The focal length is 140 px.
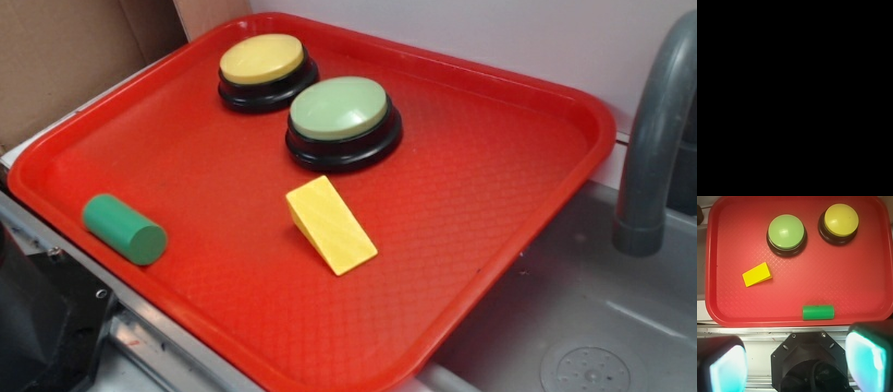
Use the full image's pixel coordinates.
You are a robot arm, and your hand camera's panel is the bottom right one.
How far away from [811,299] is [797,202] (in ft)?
0.753

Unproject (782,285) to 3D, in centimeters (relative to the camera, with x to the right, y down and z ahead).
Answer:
(-2.7, -1.8, 29.4)

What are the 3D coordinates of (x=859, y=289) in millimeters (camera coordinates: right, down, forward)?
(143, -10, 293)

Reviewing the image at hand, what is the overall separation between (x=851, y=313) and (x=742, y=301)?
0.238 m

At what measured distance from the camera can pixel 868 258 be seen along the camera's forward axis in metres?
0.298

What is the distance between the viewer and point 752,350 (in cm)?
28.4

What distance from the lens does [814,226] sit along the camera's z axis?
0.303m

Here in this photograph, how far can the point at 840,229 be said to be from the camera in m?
0.263

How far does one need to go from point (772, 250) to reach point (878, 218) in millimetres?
263

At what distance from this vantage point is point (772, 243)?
27.0 centimetres

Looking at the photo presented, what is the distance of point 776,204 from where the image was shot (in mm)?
307

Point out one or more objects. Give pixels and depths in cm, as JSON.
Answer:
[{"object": "yellow button", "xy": [839, 222], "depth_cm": 26.1}, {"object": "green cylinder", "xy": [818, 312], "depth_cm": 26.6}, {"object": "red tray", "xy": [857, 281], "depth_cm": 29.4}, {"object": "pale green-topped button", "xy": [787, 234], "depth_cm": 26.0}]

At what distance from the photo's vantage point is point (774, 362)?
251 mm

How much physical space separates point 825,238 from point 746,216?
0.189 meters

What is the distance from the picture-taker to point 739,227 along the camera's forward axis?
30.4cm
